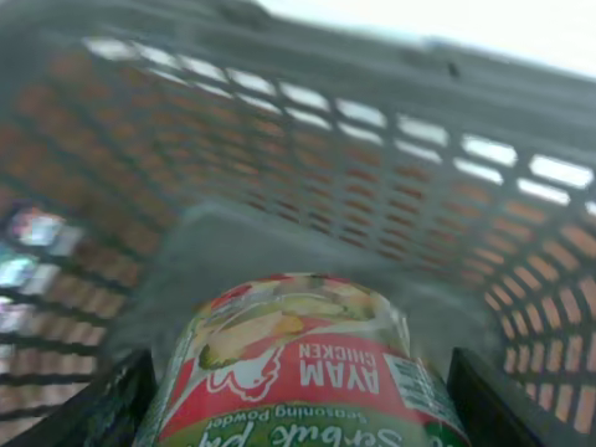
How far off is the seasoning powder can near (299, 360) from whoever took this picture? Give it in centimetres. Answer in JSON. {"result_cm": 6.8}
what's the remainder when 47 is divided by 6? 5
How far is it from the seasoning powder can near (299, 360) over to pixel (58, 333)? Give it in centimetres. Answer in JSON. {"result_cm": 36.4}
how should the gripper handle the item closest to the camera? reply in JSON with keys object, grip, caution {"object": "chicken seasoning powder container", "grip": "close both fingers evenly on opposite sides", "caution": "use moderate force so it doesn't dent or slip, and clear the basket walls when moving"}
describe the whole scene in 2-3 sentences The camera looks down into a grey plastic basket with rows of slots in its walls, and a brownish surface shows through them. In the foreground, a shiny chicken seasoning powder container with an upside-down label is between two dark gripper fingers. Some blurry shiny items are visible at the left edge, and the top of the frame is very bright.
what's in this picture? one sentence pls A red and green container of chicken seasoning powder sits between two dark gripper fingers, above a grey slatted basket.
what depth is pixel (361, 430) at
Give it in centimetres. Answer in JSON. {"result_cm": 6.0}
